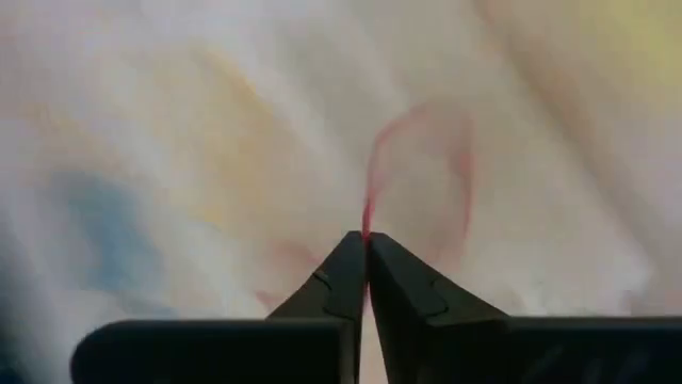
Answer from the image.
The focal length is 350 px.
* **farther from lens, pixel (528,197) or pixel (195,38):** pixel (195,38)
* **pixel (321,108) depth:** 0.16 m
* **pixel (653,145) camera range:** 0.12 m
